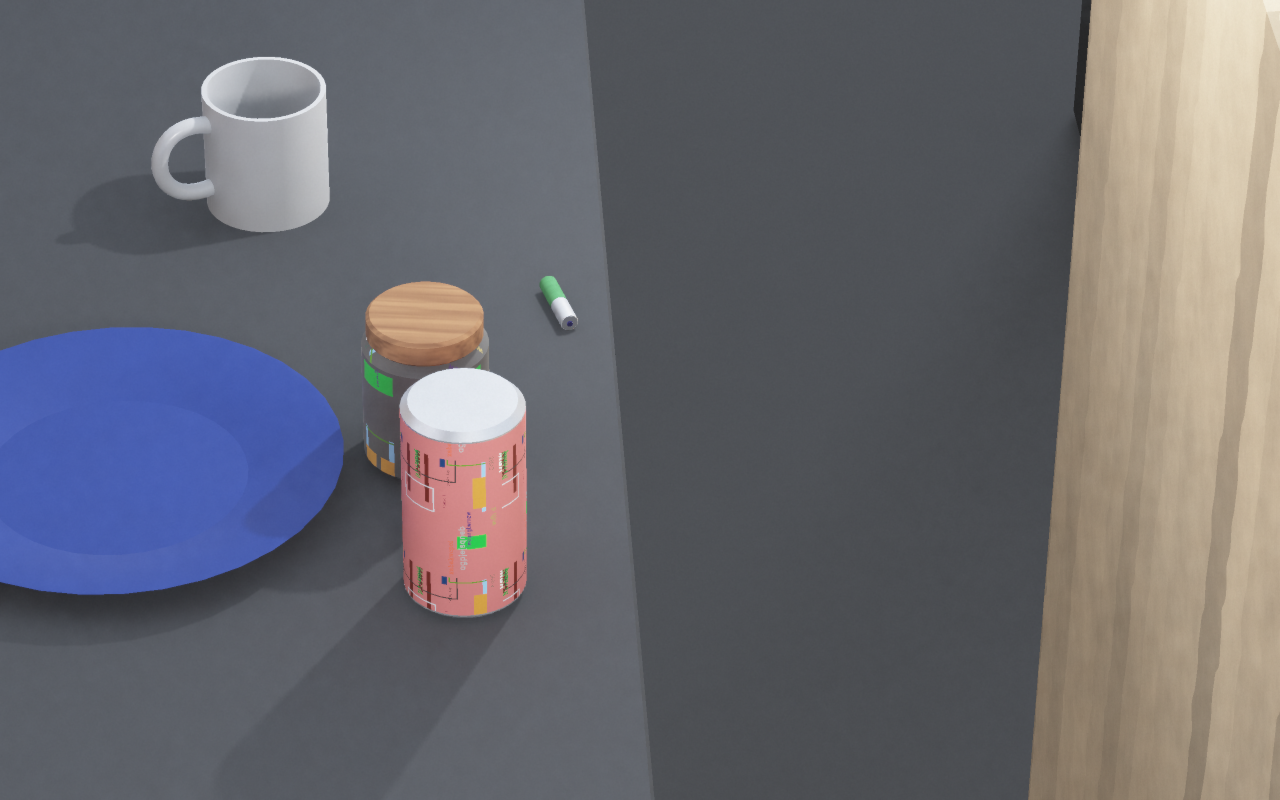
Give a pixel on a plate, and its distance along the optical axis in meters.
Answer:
(153, 459), 2.498 meters

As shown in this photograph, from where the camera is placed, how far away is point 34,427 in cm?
252.2

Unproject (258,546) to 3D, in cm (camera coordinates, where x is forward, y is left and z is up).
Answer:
(241.3, 20.5, -7.9)

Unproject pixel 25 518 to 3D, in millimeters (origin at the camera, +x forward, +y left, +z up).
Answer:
(2452, 336, -65)

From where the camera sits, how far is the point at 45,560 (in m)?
2.412

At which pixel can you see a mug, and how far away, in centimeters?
(257, 145), 266.0 centimeters

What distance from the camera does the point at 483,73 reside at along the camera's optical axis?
2.850 m

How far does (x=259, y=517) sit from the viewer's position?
2.443 meters

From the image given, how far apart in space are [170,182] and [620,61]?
1.930 m

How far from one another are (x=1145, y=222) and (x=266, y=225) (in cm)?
58.4

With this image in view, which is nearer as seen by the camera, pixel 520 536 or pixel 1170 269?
pixel 520 536

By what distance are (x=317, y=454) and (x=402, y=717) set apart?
21.8 centimetres

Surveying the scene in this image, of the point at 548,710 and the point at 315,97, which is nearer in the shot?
the point at 548,710

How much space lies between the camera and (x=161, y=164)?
2669 millimetres

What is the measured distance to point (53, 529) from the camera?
2.444 metres

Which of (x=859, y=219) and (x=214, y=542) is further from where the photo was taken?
(x=859, y=219)

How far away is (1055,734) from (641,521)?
2.227 ft

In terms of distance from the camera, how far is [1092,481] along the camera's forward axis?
10.303ft

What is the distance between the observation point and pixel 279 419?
251.7 cm
